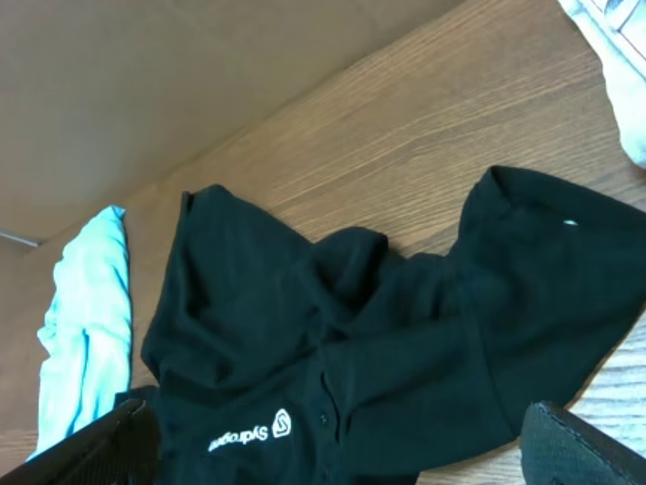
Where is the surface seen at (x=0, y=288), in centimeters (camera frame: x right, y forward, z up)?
(-66.3, 101.2, -9.6)

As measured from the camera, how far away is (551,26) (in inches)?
16.14

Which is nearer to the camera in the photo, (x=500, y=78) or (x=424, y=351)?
(x=424, y=351)

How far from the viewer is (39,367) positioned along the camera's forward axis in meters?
0.78

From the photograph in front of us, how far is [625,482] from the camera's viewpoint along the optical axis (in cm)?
6.0

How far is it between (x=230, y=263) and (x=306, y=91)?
23.6 centimetres

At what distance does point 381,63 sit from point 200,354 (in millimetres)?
366

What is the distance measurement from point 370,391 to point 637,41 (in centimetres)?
28.7

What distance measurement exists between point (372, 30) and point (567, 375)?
0.42 m

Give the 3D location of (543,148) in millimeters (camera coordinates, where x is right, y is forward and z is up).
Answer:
(170, 366, 72)

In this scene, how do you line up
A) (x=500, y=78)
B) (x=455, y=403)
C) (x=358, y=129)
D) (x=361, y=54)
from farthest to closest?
(x=361, y=54) → (x=358, y=129) → (x=500, y=78) → (x=455, y=403)

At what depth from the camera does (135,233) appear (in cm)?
75.2

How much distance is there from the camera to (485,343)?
297 mm

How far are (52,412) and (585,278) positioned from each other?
67.3 centimetres

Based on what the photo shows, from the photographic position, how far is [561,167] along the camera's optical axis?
0.35 meters

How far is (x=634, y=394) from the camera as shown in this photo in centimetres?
26.5

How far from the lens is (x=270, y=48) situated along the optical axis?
558 millimetres

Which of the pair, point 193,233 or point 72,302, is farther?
point 72,302

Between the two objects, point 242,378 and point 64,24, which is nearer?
point 242,378

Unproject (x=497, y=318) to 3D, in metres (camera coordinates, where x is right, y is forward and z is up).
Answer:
(0.111, 0.302, -0.048)

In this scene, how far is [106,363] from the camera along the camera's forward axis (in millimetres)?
633

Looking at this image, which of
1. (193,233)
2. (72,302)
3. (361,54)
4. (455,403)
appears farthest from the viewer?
(72,302)

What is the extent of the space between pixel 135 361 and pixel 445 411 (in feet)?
1.45
